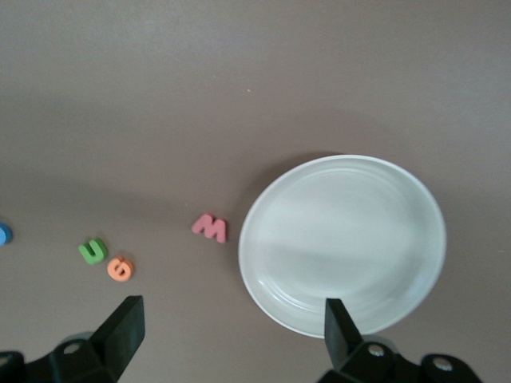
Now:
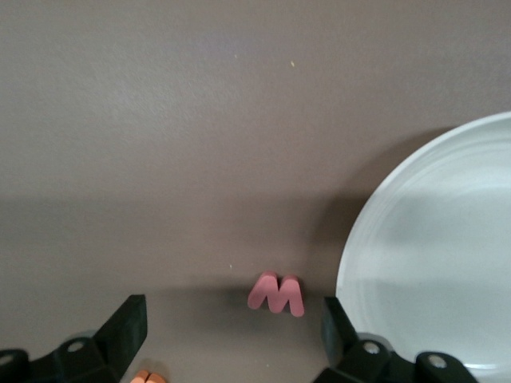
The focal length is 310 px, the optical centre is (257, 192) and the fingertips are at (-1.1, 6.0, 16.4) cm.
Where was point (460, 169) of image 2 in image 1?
[332, 178]
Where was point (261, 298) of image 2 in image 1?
[200, 227]
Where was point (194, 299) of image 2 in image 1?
[158, 218]
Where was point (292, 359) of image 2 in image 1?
[213, 267]
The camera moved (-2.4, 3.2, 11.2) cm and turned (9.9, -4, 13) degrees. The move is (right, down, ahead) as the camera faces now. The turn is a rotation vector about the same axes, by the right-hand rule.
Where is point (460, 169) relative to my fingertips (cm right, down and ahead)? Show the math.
In image 1: (332, 178)
Lens distortion: small
With the camera's turn undone = (332, 178) rotated by (-9.9, 4, -13) degrees = (356, 212)
Shift in x = 356 - 460 = -104 px
Pixels from centre = 356 - 257 = 99 px
Depth = (focal length * move right - pixels from centre * move ahead) / shift = (310 * (-2.4) - 99 * 11.2) / (-104) = (-744 - 1108.8) / (-104) = -1852.8 / (-104) = 17.8 cm
Right of the camera = (x - centre x) * depth / focal length = (460 - 257) * 17.8 / 310 = 11.7 cm
Down from the camera = (y - centre y) * depth / focal length = (169 - 192) * 17.8 / 310 = -1.3 cm
Offset = (right, down, depth) - fingertips = (11.7, -1.3, 17.8) - (-1.1, 6.0, 16.4) = (12.8, -7.3, 1.4) cm
Between the fingers? no
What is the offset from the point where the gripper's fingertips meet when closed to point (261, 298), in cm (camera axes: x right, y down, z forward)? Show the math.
In image 1: (200, 227)
Lens distortion: small
With the camera's turn undone = (200, 227) rotated by (-9.9, 4, -13) degrees = (236, 292)
Shift in x = 236 - 261 = -25 px
Pixels from centre = 236 - 257 = -21 px
Depth = (focal length * move right - pixels from centre * move ahead) / shift = (310 * (-2.4) - (-21) * 11.2) / (-25) = (-744 - (-235.2)) / (-25) = -508.8 / (-25) = 20.4 cm
Right of the camera = (x - centre x) * depth / focal length = (261 - 257) * 20.4 / 310 = 0.3 cm
Down from the camera = (y - centre y) * depth / focal length = (298 - 192) * 20.4 / 310 = 7.0 cm
Offset = (right, down, depth) - fingertips = (0.3, 7.0, 20.4) - (-1.1, 6.0, 16.4) = (1.4, 1.0, 4.0) cm
Between the fingers? no
